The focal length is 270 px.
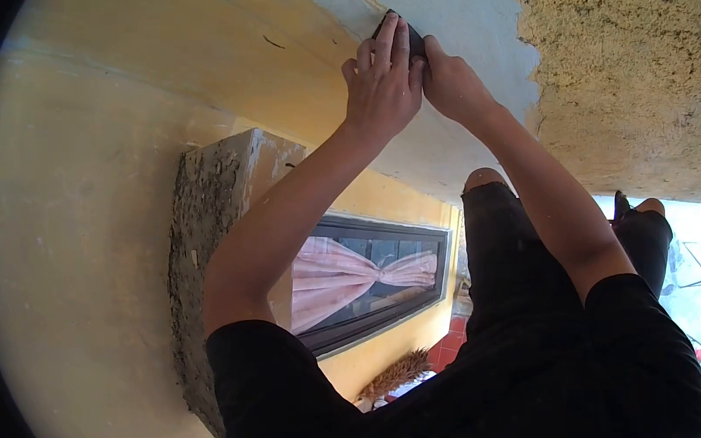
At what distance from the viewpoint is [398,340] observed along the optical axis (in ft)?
4.835

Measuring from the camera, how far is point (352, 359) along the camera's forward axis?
110.6cm

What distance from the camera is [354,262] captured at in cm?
130.2

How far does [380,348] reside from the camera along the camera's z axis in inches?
50.92

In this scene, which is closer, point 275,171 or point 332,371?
point 275,171

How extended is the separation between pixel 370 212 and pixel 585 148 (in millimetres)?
892

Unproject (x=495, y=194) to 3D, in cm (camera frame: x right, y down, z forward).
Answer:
(30.1, -4.9, 50.3)

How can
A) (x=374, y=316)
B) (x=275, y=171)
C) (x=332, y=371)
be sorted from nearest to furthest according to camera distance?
(x=275, y=171), (x=332, y=371), (x=374, y=316)

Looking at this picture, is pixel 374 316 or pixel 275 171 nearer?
pixel 275 171

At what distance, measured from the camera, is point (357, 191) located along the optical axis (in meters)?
1.073

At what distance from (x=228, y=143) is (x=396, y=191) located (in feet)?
3.365

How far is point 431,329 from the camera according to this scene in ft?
6.027

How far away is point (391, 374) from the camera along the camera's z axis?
4.200 ft

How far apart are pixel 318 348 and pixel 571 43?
45.15 inches

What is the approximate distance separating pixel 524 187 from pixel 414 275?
5.563ft

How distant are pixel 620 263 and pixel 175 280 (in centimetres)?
78.0

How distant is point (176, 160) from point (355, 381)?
3.752 ft

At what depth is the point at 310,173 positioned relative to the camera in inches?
11.12

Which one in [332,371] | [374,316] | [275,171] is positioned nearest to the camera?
[275,171]

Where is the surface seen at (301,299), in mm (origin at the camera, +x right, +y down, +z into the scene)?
(-205, 327, 1053)

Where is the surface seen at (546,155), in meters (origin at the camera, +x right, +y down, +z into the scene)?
(0.222, -0.072, 0.241)

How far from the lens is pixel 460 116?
0.270m
